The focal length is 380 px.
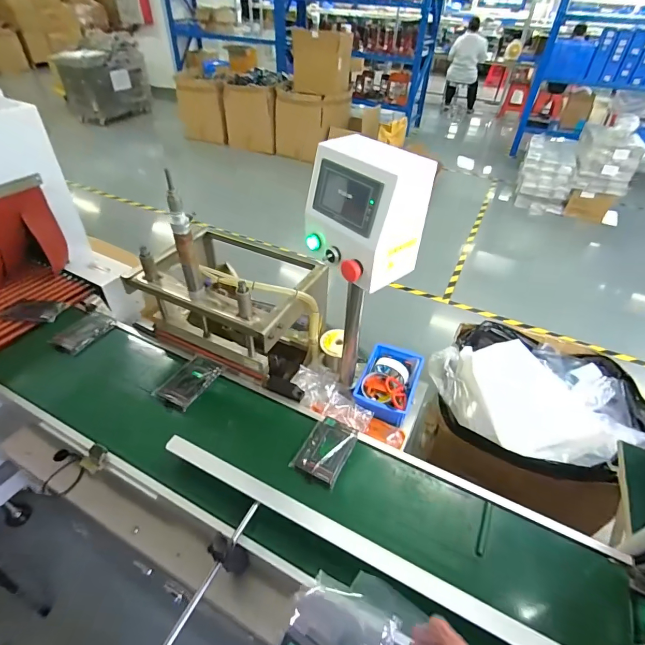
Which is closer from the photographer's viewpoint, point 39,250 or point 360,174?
point 360,174

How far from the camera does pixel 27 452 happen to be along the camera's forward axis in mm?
831

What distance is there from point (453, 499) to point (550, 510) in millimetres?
444

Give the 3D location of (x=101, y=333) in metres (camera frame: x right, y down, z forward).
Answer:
(-0.567, 0.029, 0.979)

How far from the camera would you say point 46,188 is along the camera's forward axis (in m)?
1.051

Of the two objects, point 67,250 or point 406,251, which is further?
point 67,250

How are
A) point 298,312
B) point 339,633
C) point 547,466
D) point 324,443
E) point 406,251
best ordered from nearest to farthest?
point 339,633
point 406,251
point 324,443
point 298,312
point 547,466

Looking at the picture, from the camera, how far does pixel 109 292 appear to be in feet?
3.953

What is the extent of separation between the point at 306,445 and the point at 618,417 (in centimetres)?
100.0

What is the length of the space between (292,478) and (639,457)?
0.783m

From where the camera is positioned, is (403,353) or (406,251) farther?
(403,353)

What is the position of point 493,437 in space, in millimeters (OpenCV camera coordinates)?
(481, 325, 1077)

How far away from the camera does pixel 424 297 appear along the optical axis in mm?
2399

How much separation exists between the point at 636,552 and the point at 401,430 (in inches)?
17.89

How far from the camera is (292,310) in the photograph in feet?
2.720

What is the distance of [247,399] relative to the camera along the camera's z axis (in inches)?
33.54

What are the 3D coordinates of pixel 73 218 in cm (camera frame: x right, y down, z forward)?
(-74.7, -31.1, 114.4)

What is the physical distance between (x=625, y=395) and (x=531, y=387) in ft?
0.872

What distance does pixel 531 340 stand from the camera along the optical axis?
1327mm

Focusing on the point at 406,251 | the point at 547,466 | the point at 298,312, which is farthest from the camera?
the point at 547,466

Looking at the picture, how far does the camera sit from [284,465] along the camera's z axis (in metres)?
0.745

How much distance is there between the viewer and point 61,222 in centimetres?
110.9

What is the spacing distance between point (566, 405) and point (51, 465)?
1348mm
